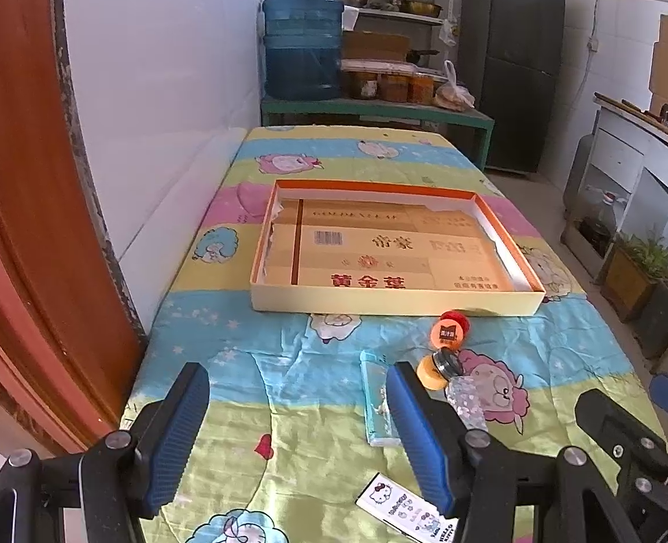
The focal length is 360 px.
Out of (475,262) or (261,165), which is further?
(261,165)

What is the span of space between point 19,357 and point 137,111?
9.00 inches

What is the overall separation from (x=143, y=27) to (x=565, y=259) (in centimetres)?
170.5

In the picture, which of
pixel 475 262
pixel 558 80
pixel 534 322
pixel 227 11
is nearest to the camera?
pixel 534 322

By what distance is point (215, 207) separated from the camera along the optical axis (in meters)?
0.478

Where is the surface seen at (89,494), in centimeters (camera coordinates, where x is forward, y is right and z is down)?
(4.8, -4.8, 4.6)

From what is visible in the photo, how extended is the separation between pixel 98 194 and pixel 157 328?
0.455 ft

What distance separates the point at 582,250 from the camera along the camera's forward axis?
135.6 cm

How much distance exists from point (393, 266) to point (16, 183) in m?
0.351

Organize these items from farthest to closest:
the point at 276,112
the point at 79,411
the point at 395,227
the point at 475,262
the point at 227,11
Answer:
the point at 276,112
the point at 227,11
the point at 395,227
the point at 475,262
the point at 79,411

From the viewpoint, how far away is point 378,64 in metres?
1.060

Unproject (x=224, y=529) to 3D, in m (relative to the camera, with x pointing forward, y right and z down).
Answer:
(0.170, -0.064, 0.161)

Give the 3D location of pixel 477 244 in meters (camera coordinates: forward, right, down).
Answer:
(0.435, 0.187, -0.034)

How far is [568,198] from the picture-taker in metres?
1.622

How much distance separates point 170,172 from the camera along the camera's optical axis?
0.347 metres

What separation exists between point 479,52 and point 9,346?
7.668 feet

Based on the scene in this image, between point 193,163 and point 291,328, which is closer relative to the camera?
point 291,328

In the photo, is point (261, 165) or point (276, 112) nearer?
point (261, 165)

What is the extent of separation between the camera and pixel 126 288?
0.262 m

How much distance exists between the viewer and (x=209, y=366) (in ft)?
0.884

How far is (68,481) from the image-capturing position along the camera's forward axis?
5.5 centimetres

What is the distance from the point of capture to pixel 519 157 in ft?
6.849

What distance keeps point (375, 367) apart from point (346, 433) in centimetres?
5.9
